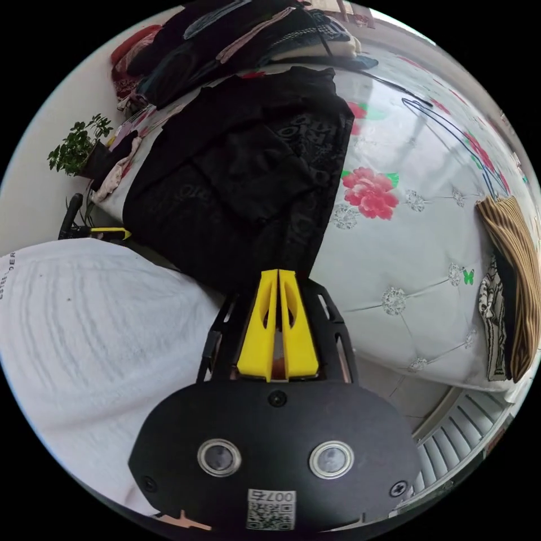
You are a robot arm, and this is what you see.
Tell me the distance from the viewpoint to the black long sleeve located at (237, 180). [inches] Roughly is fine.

The black long sleeve located at (237, 180) appears at a camera distance of 8 inches.

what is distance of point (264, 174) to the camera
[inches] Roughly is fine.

From the lens, point (264, 174) is about 8 inches away.

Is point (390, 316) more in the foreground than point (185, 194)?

yes

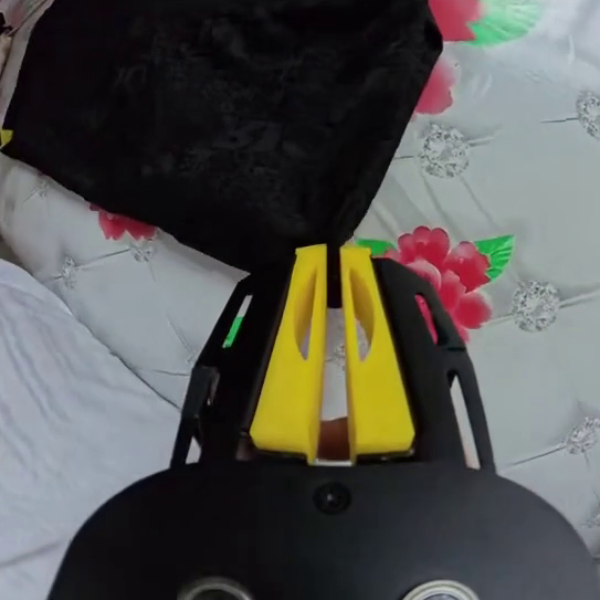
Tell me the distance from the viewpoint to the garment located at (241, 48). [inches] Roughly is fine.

The garment located at (241, 48) appears at a camera distance of 7 inches.

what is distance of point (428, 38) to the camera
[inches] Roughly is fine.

From the lens, point (428, 38) is about 6 inches away.

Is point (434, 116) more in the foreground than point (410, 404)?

no

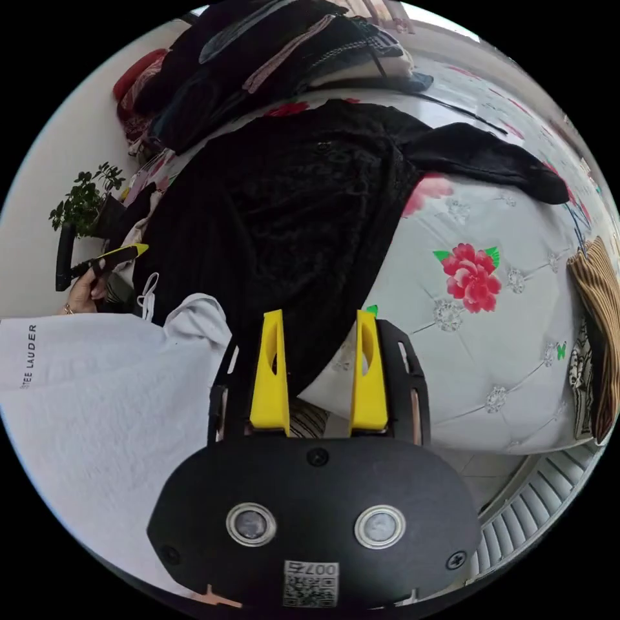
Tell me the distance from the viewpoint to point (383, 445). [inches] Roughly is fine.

Point (383, 445) appears at a camera distance of 2 inches.

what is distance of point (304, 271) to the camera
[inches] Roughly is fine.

From the lens, point (304, 271) is about 8 inches away.

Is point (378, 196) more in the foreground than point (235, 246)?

yes

